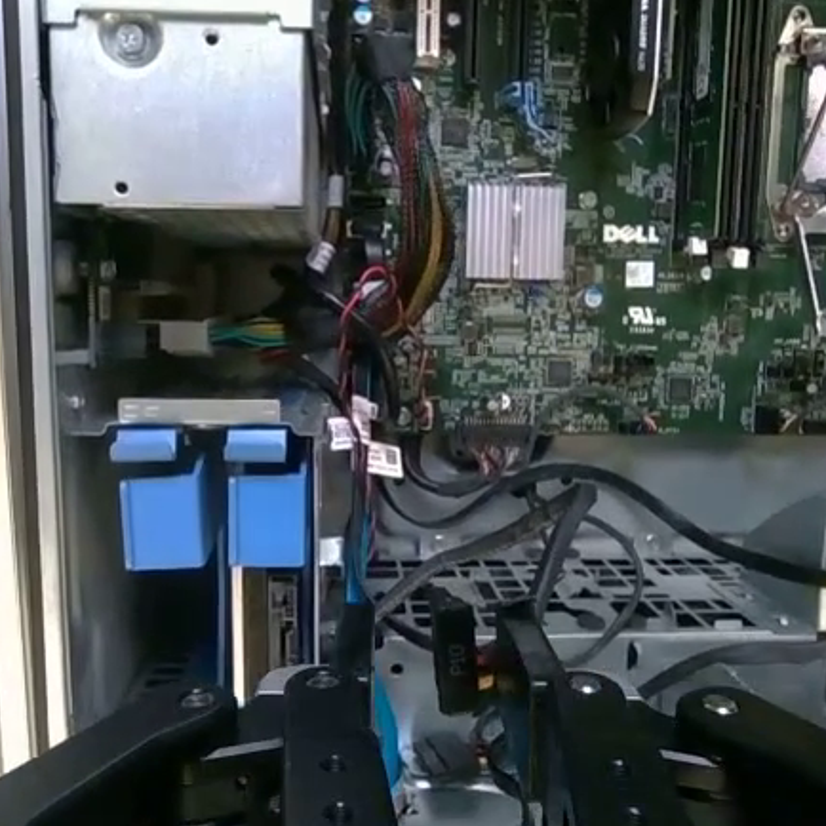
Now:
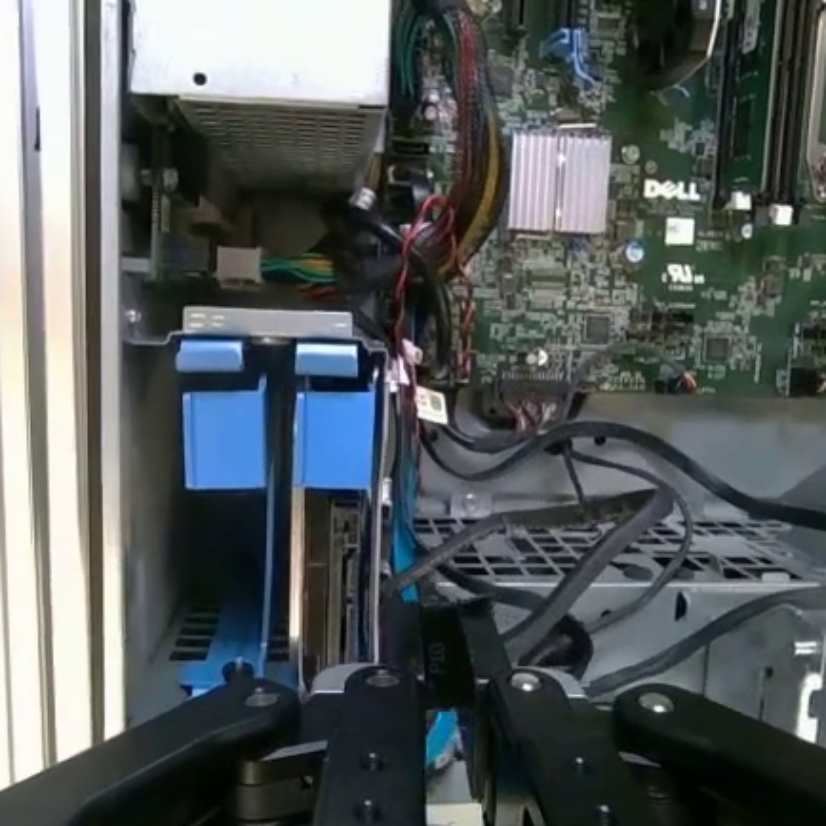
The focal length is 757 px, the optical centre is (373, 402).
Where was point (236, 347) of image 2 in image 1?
[170, 436]
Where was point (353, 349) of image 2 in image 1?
[281, 434]
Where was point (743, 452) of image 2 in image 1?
[710, 488]
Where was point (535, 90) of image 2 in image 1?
[491, 140]
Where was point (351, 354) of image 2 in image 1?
[279, 441]
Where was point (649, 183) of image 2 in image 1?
[608, 228]
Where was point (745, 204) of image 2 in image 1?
[701, 249]
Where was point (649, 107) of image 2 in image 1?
[606, 153]
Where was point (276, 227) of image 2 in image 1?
[239, 282]
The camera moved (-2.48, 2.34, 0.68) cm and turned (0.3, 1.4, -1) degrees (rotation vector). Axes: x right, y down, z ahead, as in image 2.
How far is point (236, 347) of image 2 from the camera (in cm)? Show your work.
Match in image 1: (170, 436)
Lens distortion: small
Without the rotation = (170, 436) rotated by (-0.3, -1.4, 1) degrees = (149, 436)
Shift in y = 436 - 347 = 89 px
Pixels from centre = 436 - 402 = 34 px
Depth = (focal length · move down - pixels from centre · move ahead) / shift = (757 · 2.34 - 34 · 0.68) / 89 = (1771.38 - 23.12) / 89 = 1748.26 / 89 = 19.6 cm
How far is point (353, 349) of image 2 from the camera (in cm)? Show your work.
Match in image 1: (281, 434)
Lens distortion: small
Without the rotation = (281, 434) rotated by (-0.3, -1.4, 1) degrees = (262, 436)
Shift in x = 262 - 353 = -91 px
Pixels from centre = 262 - 373 = -111 px
Depth = (focal length · move right - pixels from centre · move ahead) / shift = (757 · (-2.48) - (-111) · 0.68) / (-91) = (-1877.36 - (-75.48)) / (-91) = -1801.88 / (-91) = 19.8 cm
